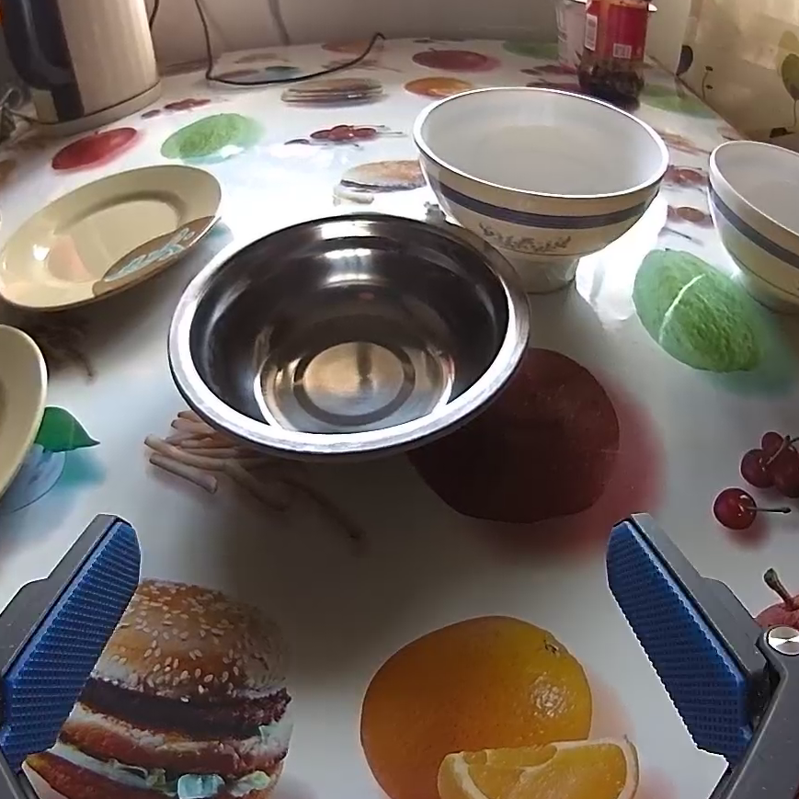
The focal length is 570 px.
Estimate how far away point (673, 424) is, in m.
0.196
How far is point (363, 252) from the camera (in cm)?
23.9
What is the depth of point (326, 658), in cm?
14.7
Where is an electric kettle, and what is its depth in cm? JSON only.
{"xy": [85, 7], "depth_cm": 41.0}
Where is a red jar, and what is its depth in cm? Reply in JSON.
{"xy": [619, 26], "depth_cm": 39.9}
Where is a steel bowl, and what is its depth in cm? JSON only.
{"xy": [349, 334], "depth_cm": 23.8}
